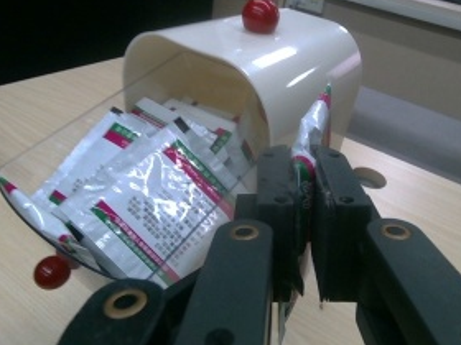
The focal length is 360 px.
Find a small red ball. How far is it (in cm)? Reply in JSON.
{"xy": [259, 13], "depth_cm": 23.5}
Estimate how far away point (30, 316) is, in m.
0.27
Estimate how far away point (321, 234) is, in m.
0.08
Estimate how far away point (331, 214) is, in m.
0.08
